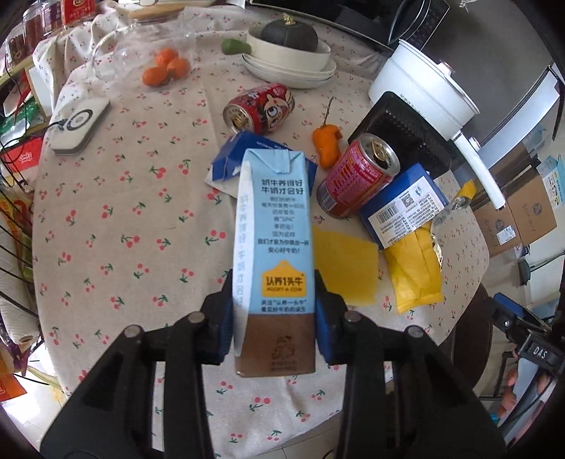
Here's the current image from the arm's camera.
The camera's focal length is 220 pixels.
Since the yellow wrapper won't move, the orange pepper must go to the right in the image to meet it.
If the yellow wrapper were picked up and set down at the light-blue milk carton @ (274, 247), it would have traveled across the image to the left.
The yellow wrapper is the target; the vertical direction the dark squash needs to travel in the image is down.
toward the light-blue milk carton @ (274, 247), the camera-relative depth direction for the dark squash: closer
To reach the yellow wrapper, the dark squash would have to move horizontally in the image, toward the right.
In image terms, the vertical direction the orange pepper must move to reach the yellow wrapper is down.
